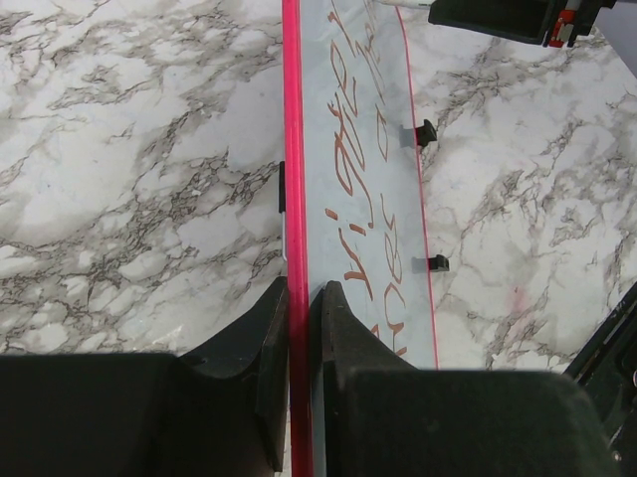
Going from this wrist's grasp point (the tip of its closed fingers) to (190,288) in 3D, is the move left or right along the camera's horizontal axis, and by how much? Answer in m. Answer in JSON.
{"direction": "left", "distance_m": 0.113}

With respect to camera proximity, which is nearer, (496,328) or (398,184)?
(398,184)

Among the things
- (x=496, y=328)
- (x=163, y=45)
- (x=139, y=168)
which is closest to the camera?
(x=139, y=168)

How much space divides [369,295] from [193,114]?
29.1 centimetres

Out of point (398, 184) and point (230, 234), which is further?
point (230, 234)

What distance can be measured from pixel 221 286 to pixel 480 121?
374 mm

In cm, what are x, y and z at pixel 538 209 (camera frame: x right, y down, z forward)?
(27.3, -4.3, 48.5)

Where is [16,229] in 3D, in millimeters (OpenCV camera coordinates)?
(-260, -12, 328)

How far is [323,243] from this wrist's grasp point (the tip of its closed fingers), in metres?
0.020

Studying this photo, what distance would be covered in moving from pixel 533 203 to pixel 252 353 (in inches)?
19.56

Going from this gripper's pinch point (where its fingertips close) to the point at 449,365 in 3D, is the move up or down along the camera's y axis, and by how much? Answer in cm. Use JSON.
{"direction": "down", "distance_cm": 11.0}

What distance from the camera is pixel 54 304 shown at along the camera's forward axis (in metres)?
0.324

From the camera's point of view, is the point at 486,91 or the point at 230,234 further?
the point at 486,91

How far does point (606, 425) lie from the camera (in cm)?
44.2

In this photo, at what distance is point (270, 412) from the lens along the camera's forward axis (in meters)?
0.089

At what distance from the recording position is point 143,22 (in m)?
0.398

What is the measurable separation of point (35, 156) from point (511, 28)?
39.6cm

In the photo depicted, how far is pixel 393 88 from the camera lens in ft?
1.086

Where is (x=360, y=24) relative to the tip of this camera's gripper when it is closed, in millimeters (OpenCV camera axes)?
(32, -160, 101)

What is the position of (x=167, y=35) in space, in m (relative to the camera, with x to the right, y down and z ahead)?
(-0.160, -0.217, 0.402)

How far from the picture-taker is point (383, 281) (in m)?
0.229

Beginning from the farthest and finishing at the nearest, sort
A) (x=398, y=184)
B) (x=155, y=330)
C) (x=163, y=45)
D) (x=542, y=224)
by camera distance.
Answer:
(x=542, y=224), (x=163, y=45), (x=155, y=330), (x=398, y=184)

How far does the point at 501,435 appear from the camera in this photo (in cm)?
3.1

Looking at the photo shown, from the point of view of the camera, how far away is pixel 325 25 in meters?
0.184

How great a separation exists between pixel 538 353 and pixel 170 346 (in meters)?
0.395

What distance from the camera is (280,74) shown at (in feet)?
1.400

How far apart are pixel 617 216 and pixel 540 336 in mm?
217
